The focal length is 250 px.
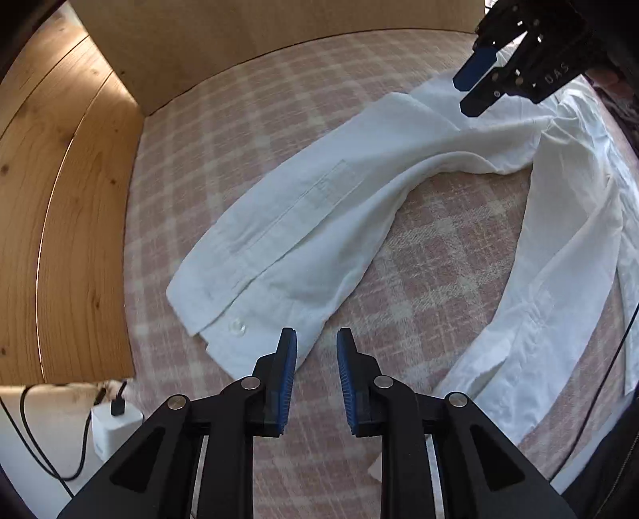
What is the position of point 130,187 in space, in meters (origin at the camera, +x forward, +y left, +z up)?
(0.187, 0.193, 0.082)

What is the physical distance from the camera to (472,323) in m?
0.119

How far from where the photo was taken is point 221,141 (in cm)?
17.0

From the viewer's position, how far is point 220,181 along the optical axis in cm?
16.1

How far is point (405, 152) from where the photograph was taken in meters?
0.139

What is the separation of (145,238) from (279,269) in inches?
5.09

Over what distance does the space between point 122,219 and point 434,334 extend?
0.270 metres

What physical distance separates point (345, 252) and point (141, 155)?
0.794 feet

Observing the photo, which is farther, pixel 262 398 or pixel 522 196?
pixel 522 196

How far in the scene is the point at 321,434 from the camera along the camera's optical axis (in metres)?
0.122

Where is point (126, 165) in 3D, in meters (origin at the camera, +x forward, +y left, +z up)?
(0.184, 0.203, 0.108)

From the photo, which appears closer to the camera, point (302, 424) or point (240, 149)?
point (302, 424)

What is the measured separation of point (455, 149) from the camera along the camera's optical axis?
0.448ft

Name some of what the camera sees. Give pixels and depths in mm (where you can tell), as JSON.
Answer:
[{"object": "white shirt", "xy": [320, 208], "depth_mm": 139}, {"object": "buttoned cuff", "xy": [224, 319], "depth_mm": 140}, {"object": "pink checked bed cover", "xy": [240, 120], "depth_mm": 172}, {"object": "wooden headboard", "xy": [60, 200]}]

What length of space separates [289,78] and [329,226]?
0.520 feet

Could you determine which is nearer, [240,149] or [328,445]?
[328,445]

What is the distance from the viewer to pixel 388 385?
0.242 feet

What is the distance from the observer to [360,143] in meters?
0.145
